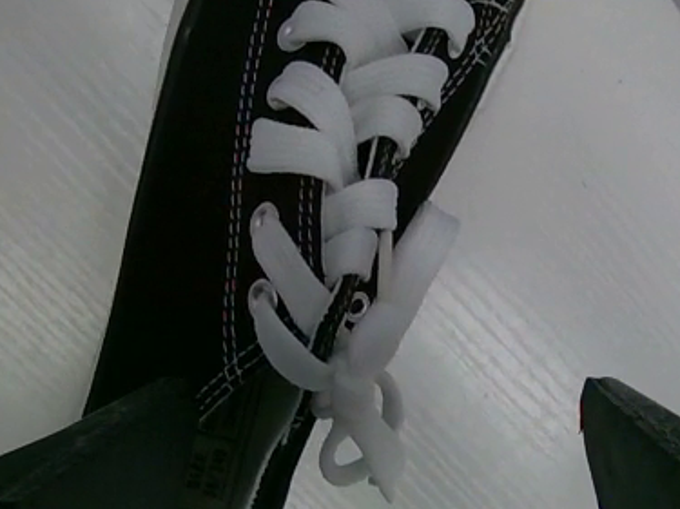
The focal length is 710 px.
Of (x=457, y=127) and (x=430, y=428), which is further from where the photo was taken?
(x=430, y=428)

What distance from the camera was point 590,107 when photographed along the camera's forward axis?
0.240 metres

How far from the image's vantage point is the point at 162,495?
13.3 centimetres

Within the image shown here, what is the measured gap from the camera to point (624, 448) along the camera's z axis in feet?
0.382

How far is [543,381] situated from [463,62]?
118mm

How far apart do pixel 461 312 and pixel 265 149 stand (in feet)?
0.361

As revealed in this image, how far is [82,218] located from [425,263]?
0.110m

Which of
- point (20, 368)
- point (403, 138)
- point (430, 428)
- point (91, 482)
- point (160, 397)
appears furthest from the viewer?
point (430, 428)

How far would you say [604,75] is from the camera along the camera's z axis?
240mm

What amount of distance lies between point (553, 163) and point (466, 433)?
0.324 ft

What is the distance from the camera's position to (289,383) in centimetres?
15.7

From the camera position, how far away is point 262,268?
16.3 centimetres

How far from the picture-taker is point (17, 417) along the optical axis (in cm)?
22.2

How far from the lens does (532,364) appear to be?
0.246m

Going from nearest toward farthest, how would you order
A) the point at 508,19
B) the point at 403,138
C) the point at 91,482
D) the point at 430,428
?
1. the point at 91,482
2. the point at 403,138
3. the point at 508,19
4. the point at 430,428

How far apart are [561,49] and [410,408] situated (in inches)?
5.18

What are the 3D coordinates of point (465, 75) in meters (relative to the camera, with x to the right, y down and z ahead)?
(0.034, -0.048, 0.194)

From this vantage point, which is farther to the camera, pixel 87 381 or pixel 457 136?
pixel 87 381

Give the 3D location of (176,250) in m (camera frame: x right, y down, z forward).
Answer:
(-0.039, -0.001, 0.177)

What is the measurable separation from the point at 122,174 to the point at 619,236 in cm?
16.6

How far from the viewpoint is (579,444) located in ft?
0.824

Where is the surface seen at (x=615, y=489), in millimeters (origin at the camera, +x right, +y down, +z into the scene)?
(50, 43, 121)

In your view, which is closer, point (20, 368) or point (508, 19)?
point (508, 19)
